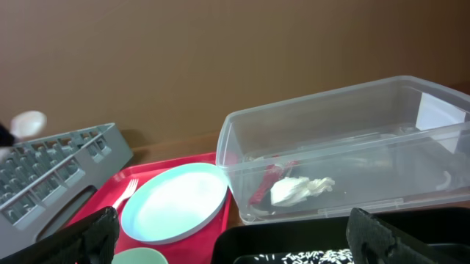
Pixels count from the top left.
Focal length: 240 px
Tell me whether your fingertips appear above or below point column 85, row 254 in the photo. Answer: Above
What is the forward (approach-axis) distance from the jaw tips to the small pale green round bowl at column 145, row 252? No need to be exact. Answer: 12 centimetres
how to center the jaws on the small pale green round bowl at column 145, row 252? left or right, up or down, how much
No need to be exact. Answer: Left 10 centimetres, down 17 centimetres
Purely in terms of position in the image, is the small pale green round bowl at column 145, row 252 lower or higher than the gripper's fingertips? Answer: Lower
